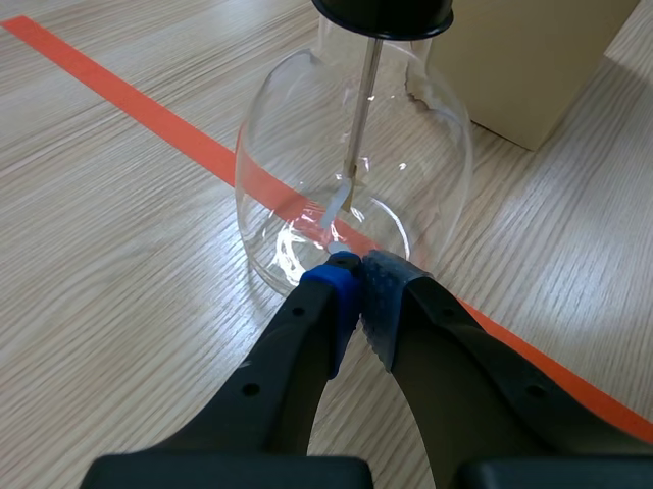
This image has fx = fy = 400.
<question>i need the depth for the pale leaf at (x=336, y=209)
Report lengths in inches. Just the number.</question>
<answer>7.5</answer>
<question>Is the surface at (x=343, y=397) more remote from the camera than the surface at (x=31, y=115)?</question>
<answer>No.</answer>
<question>Say the depth of the surface at (x=138, y=413). Report lengths in inches. Just the number.</question>
<answer>5.9</answer>
<question>Judging from the image, how far is the surface at (x=570, y=150) from the pale leaf at (x=336, y=209) (inches)? Just the number.</question>
<answer>7.1</answer>
